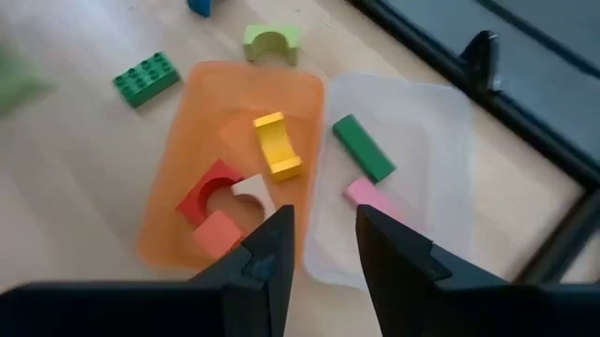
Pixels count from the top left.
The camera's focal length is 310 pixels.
- Hey, is the yellow arched block @ x=277, y=145 more than 10cm away from the gripper's fingertips if you measure in a straight line? Yes or no?
= Yes.
- Can you tell if the orange tray @ x=178, y=183 is to the left of your hand? Yes or no?
= Yes.
- As pictured, are the gripper fingers to the right or the left of the green bar?
= left
